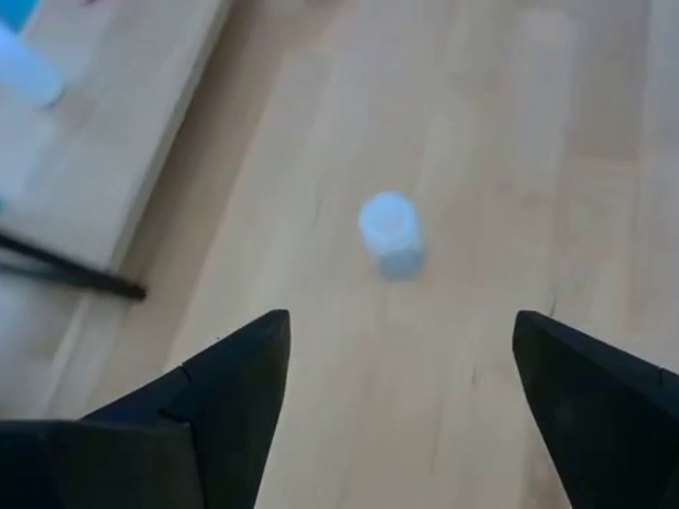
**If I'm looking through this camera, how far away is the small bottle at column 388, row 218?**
About 10.0 inches.

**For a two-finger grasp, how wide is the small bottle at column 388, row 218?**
Somewhere near 1.3 inches.

